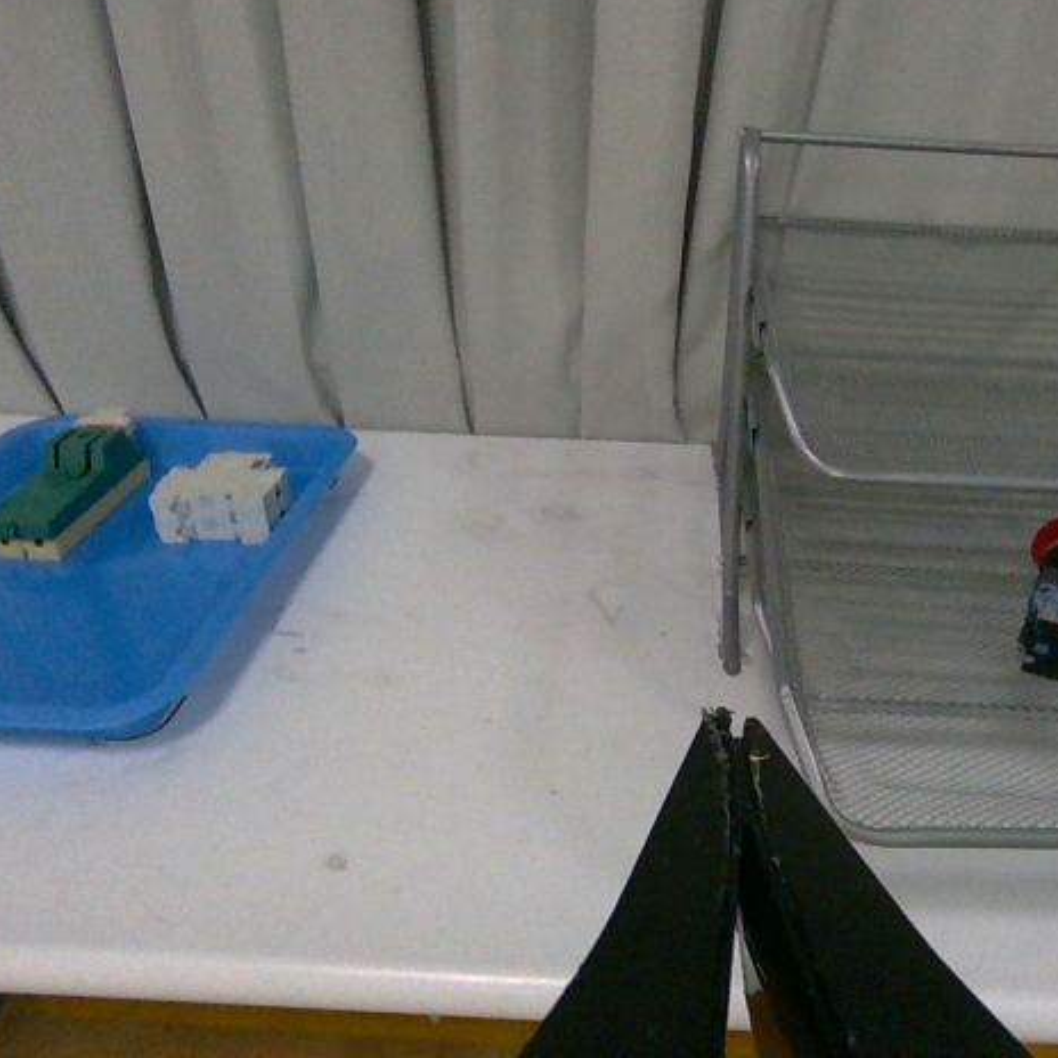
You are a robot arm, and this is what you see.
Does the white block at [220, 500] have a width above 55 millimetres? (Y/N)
Y
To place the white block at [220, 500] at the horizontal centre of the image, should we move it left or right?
right
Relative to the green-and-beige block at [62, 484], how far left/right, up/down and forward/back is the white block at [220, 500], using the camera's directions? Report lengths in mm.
right: 114, then down: 11, then back: 19
